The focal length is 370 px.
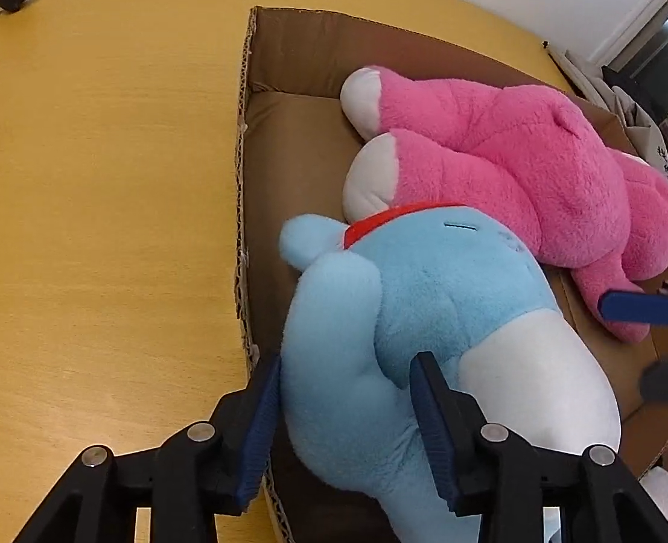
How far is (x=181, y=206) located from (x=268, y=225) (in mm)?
61

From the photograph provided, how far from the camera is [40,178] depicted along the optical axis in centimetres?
19.5

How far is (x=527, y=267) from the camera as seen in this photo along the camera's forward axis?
137 mm

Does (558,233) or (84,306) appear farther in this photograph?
(558,233)

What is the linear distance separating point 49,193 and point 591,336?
44.7 cm

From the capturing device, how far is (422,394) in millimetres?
102

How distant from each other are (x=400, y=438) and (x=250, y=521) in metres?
0.11

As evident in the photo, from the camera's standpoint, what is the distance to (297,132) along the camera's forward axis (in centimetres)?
25.0

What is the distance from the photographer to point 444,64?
9.65 inches

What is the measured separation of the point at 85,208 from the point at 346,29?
0.685 ft

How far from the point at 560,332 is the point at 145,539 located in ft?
0.72

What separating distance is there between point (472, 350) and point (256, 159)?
0.593 feet

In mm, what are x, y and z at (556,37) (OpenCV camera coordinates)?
(526, -556, 632)

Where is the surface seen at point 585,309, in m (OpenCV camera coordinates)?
(0.225, 0.036, 0.277)

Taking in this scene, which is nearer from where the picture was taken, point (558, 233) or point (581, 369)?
point (581, 369)

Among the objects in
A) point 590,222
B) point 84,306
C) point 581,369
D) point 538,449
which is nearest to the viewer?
point 538,449

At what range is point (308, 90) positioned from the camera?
25.2 cm

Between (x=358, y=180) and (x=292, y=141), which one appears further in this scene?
(x=292, y=141)

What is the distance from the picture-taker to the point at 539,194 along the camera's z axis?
0.21m

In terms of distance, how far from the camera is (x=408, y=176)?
0.663 feet

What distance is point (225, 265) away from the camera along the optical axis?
21.5cm

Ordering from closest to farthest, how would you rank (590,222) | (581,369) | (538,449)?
(538,449) < (581,369) < (590,222)

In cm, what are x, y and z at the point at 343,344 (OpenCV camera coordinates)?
(0.3, 2.3, 11.7)
